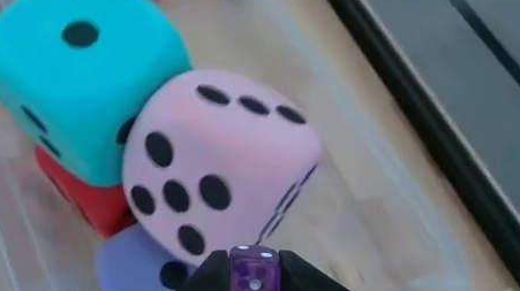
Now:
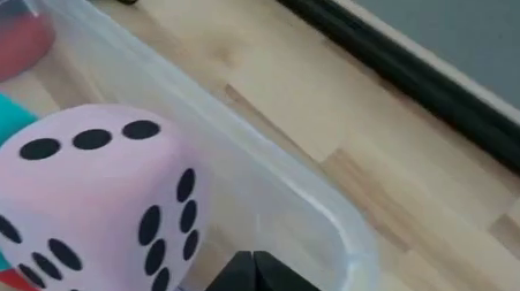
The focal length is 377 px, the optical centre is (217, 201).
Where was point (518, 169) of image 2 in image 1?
[511, 267]
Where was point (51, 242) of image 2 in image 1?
[208, 177]
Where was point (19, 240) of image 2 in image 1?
[164, 165]
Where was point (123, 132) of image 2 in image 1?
[278, 111]
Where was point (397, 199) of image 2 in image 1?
[411, 255]
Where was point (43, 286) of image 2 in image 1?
[147, 213]
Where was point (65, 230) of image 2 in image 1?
[228, 172]
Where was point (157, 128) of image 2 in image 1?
[303, 119]
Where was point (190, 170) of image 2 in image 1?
[316, 164]
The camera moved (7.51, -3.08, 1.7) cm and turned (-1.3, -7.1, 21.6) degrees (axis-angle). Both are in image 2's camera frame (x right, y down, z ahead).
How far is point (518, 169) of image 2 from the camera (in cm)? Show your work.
Match in image 1: (511, 267)
Lens distortion: small
Corrected for the turn = (511, 267) rotated by (1.3, 7.1, -21.6) degrees = (596, 130)
Parallax in x = 596 - 518 = 78 px
Pixels from centre = 596 - 217 = 379 px
Depth = (focal length * move right - pixels from centre * move ahead) / parallax = (377 * 7.51 - 379 * 1.7) / 78 = (2831.27 - 644.3) / 78 = 2186.97 / 78 = 28.0 cm
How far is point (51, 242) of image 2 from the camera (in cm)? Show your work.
Match in image 1: (208, 177)
Lens distortion: small
Corrected for the turn = (208, 177) rotated by (1.3, 7.1, -21.6) degrees = (244, 165)
Parallax in x = 244 - 51 = 193 px
Pixels from centre = 244 - 217 = 27 px
Depth = (focal length * move right - pixels from centre * move ahead) / parallax = (377 * 7.51 - 27 * 1.7) / 193 = (2831.27 - 45.9) / 193 = 2785.37 / 193 = 14.4 cm
